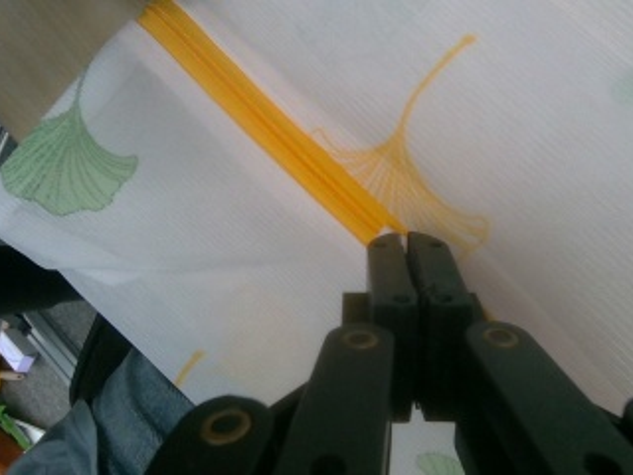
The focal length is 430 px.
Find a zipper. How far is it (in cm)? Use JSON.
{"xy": [271, 127], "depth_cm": 13.3}
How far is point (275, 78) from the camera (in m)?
0.134
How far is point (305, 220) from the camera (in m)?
0.115
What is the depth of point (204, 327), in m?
0.142
